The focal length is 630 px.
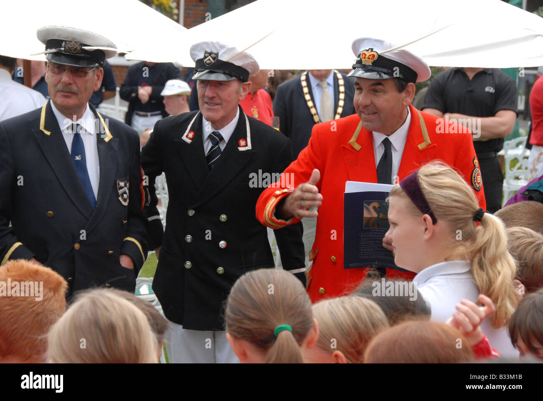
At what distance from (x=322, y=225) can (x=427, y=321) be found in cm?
143

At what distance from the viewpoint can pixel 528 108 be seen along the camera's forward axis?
14484 millimetres

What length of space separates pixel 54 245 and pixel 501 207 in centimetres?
460

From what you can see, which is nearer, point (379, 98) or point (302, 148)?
point (379, 98)

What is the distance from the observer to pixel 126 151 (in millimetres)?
3395

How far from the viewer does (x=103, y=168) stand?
326 centimetres

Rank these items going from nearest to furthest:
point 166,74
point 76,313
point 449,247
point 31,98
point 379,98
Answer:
1. point 76,313
2. point 449,247
3. point 379,98
4. point 31,98
5. point 166,74

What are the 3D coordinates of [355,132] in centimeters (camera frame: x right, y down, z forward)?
(43, -34, 321)

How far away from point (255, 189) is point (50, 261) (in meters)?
1.10

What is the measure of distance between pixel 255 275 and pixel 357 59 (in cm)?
155

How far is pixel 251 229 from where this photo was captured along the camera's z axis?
3.41m

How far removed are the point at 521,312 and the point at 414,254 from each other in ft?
1.72

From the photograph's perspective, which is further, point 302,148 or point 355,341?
point 302,148

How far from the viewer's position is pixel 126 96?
8125 millimetres

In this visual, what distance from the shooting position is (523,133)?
39.4 feet

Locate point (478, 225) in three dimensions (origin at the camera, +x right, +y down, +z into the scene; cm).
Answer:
(85, 10, 261)

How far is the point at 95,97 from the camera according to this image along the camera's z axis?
8125 mm

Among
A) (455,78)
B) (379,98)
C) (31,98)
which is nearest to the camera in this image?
(379,98)

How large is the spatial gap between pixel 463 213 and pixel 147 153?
1793 millimetres

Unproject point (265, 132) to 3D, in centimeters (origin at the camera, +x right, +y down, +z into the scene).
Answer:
(-3, -38, 351)

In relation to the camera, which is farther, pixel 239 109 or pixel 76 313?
pixel 239 109

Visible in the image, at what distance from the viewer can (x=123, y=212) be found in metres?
3.33

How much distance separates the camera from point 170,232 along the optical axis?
3.49 meters
